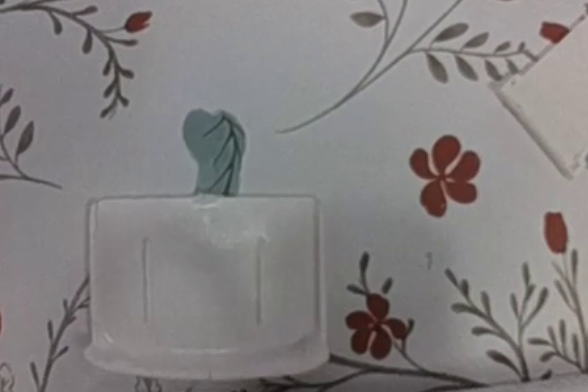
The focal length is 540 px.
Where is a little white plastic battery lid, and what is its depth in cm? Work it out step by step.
Position in the image: (206, 279)
Edge pixels: (207, 196), (207, 378)
Span in the image = 378 − 196 = 182 px
Actual span ≈ 3.8 cm
Distance = focal length × actual span / span in the image = 540 × 3.8 / 182 = 11.3 cm
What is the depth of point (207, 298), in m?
0.106
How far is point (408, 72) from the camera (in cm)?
11.4
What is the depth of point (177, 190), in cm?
10.8
